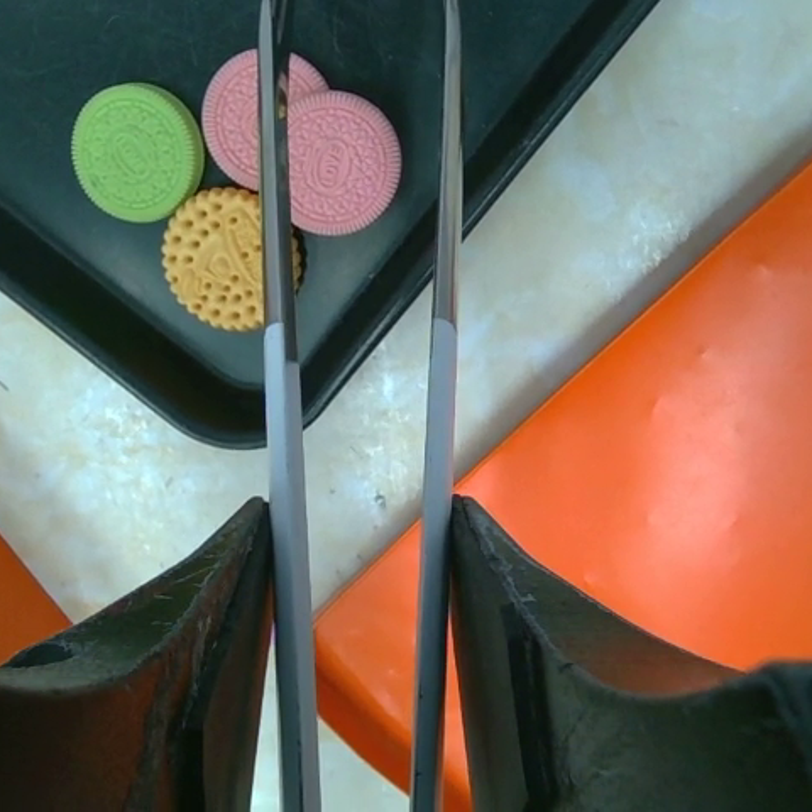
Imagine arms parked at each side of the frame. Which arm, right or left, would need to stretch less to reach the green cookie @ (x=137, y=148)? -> left
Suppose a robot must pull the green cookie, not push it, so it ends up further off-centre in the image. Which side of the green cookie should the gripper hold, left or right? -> left
